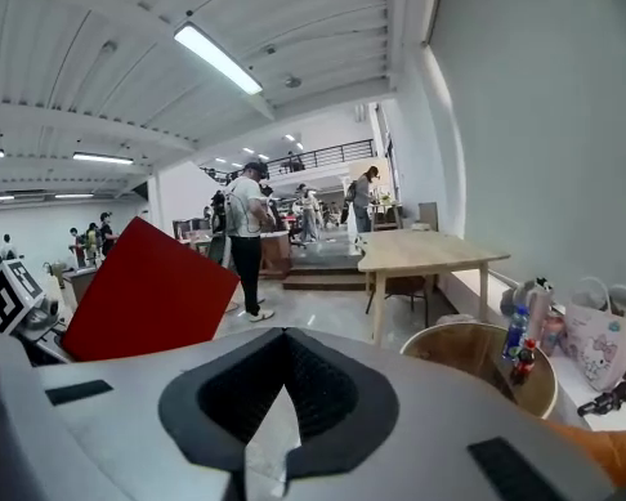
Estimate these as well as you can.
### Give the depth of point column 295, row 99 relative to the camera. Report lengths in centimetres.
~258.7 centimetres

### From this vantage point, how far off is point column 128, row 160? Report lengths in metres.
~2.742 metres

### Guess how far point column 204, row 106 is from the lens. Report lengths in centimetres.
~224.2 centimetres

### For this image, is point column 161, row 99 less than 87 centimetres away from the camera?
Nope

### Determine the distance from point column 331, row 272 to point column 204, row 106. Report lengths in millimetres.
~3237 millimetres

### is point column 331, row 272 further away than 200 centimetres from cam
Yep

